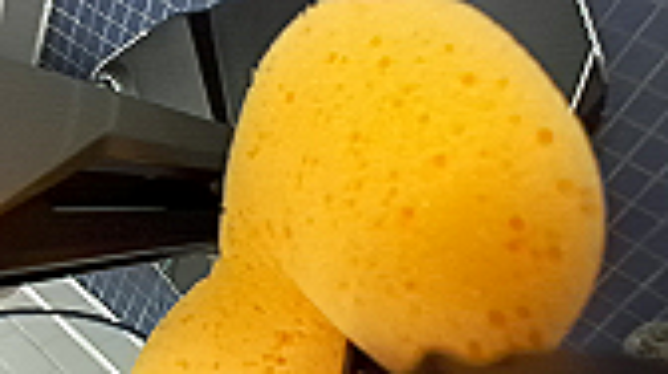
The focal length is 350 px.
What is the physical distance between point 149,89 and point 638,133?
2.495ft

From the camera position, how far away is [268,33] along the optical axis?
47.3 centimetres

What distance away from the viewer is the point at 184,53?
48.5 centimetres

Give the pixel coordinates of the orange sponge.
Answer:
[419,181]

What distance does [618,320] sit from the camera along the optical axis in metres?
0.606

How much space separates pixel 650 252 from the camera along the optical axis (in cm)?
57.2

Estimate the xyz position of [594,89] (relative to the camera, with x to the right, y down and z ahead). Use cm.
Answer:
(24.4, -9.1, 31.1)

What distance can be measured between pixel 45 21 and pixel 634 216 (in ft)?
4.608

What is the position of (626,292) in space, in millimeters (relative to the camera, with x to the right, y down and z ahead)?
(521, 177, 594)

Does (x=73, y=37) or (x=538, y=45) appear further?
(x=73, y=37)

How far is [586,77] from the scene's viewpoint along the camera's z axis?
30.7cm

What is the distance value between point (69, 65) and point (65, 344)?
741 mm

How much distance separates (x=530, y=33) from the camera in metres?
0.330

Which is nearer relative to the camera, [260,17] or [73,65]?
[260,17]

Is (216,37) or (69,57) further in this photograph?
(69,57)

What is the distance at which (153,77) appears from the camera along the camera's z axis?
1.671ft

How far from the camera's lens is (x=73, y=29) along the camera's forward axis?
906 mm

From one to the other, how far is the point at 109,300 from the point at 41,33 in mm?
770
